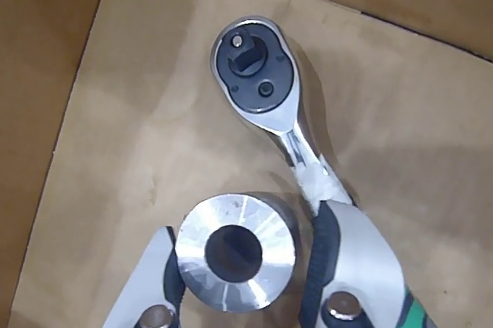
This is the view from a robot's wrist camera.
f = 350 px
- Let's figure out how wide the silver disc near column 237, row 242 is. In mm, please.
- 37 mm or so.
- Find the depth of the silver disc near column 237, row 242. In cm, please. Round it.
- I'd say 11 cm.
